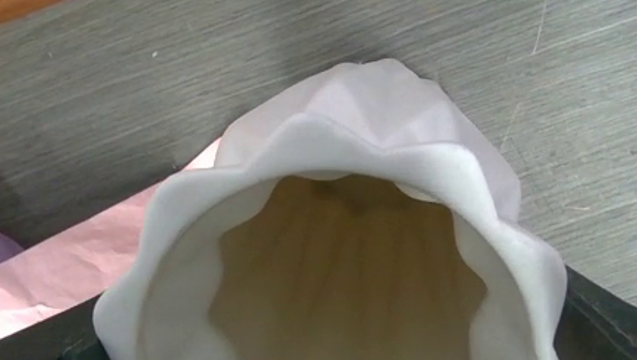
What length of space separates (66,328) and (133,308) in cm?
1.2

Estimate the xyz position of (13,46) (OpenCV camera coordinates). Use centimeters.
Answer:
(-15.2, -6.7, 33.2)

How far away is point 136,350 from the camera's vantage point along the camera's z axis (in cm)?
9.9

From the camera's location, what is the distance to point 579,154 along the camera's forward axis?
31.3 cm

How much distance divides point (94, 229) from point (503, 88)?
8.00 inches

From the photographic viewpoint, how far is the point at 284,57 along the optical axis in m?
0.32

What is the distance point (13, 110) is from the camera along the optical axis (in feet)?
1.11

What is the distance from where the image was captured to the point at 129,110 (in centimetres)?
33.3

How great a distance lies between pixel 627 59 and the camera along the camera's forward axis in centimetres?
30.1

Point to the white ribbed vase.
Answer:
(343, 313)

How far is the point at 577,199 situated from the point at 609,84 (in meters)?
0.06

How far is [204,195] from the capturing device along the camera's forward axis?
0.09 metres

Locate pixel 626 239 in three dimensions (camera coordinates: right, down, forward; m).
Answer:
(0.163, 0.031, 0.321)

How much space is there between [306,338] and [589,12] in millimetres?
240

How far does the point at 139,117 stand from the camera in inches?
13.14

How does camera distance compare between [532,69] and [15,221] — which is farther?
[15,221]

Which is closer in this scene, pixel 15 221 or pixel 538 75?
pixel 538 75
